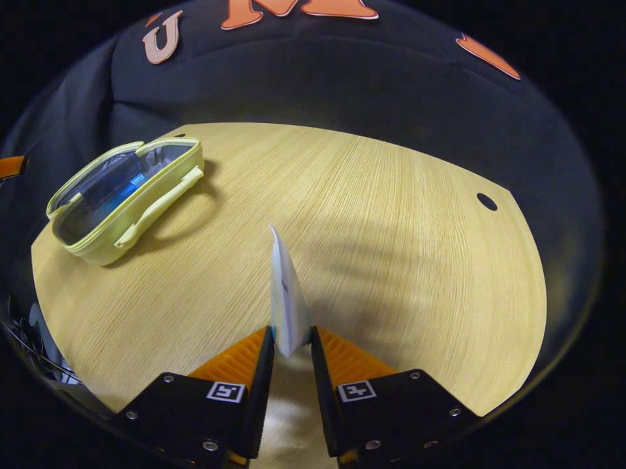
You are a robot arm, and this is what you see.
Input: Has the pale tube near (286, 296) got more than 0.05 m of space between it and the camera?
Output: yes
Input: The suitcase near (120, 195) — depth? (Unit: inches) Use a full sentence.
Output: The distance between the lens and the suitcase near (120, 195) is 9.7 in.
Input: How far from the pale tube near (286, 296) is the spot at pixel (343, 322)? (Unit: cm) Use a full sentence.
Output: The real-world distance between the spot at pixel (343, 322) and the pale tube near (286, 296) is approximately 9.3 cm.
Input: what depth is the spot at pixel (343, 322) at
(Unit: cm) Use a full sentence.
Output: The spot at pixel (343, 322) lies at roughly 18.0 cm from the camera.
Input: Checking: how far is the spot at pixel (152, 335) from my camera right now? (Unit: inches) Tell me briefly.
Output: The spot at pixel (152, 335) sits 5.8 in from the camera.
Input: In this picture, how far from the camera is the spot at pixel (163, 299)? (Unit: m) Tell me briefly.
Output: The spot at pixel (163, 299) sits 0.179 m from the camera.
